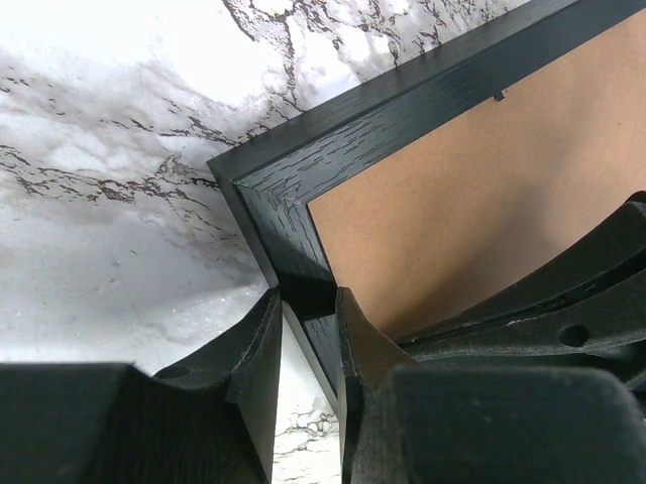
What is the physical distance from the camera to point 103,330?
133mm

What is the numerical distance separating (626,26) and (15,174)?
255 mm

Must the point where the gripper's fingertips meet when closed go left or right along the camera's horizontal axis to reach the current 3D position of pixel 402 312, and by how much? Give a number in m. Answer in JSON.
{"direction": "right", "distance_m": 0.041}

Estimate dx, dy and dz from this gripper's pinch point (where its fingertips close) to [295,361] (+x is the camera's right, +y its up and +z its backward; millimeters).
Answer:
(-8, -36, -38)

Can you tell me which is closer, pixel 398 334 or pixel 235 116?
pixel 235 116

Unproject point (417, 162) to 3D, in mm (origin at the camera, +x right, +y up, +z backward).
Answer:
(35, 32, -150)

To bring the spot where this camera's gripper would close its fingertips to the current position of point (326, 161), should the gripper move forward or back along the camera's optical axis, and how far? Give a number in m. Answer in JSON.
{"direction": "back", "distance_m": 0.025}

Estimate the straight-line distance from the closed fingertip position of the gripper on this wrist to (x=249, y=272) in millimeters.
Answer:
25

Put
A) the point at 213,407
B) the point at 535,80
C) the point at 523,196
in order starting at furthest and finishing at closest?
the point at 523,196 → the point at 535,80 → the point at 213,407

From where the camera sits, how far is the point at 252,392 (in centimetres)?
9.1

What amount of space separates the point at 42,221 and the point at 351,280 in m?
0.103

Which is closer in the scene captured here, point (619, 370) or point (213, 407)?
point (213, 407)

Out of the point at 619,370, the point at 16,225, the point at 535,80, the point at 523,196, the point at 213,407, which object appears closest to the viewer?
the point at 213,407

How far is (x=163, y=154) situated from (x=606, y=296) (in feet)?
0.499

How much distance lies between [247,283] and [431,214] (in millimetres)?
81

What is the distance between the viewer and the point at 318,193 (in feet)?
0.416

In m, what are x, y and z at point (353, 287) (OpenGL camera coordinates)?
(0.011, -0.016, -0.158)

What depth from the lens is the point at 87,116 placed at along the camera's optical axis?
107 millimetres

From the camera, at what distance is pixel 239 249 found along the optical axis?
0.148 m

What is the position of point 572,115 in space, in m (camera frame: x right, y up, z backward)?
(0.121, 0.065, -0.193)

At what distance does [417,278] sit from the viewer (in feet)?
0.580

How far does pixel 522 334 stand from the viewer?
0.474 feet

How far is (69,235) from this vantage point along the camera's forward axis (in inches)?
4.60

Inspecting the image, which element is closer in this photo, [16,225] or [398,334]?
[16,225]

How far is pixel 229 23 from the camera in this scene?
0.117m

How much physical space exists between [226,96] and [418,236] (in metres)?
0.092

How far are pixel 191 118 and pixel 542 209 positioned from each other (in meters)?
0.181
